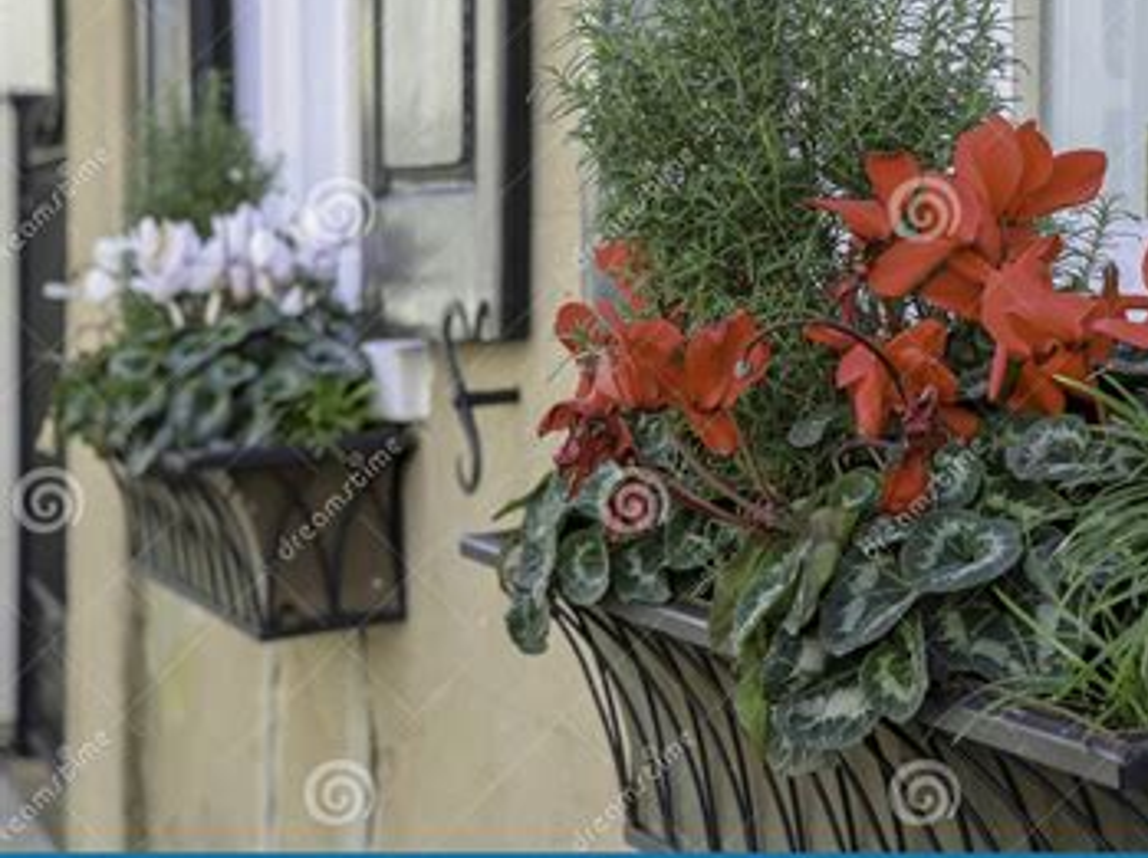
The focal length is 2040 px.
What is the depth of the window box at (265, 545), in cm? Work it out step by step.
Opposite edges: (122, 498), (416, 445)
Real span ≈ 39.8 cm
Span in the image = √((416 − 122)² + (498 − 445)²) = 299 px
Depth = focal length × real span / span in the image = 2040 × 39.8 / 299 = 271.5 cm
